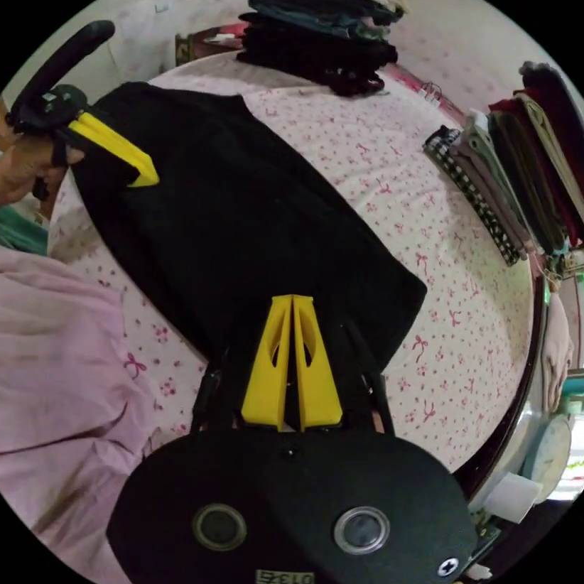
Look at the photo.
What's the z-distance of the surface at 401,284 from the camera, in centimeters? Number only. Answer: 27.5
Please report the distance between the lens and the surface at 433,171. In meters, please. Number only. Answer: 0.422
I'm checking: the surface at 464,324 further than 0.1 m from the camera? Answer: Yes
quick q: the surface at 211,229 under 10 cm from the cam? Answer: No
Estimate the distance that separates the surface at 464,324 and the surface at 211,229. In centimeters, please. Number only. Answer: 49.7
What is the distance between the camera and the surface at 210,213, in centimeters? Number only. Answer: 24.9
